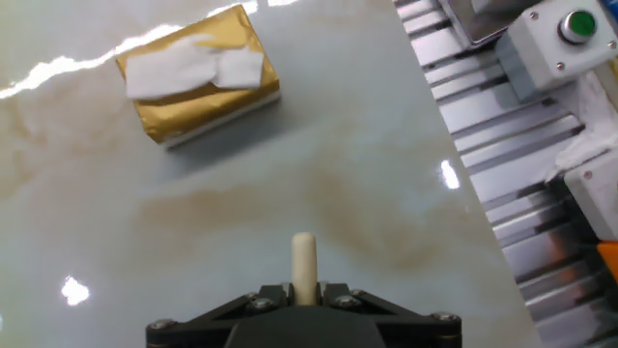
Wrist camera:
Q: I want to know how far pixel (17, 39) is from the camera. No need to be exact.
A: approximately 47 cm
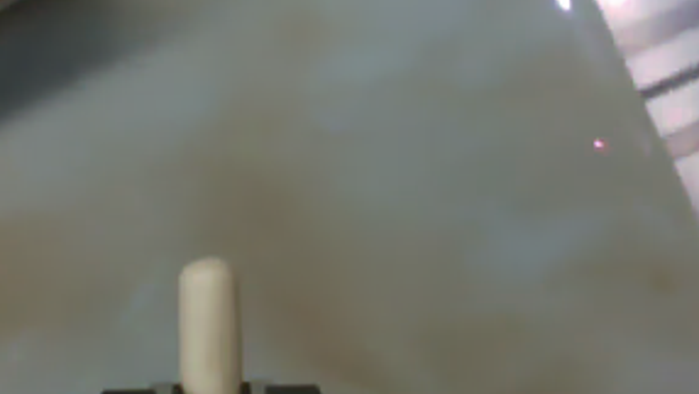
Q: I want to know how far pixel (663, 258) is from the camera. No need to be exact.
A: approximately 39 cm
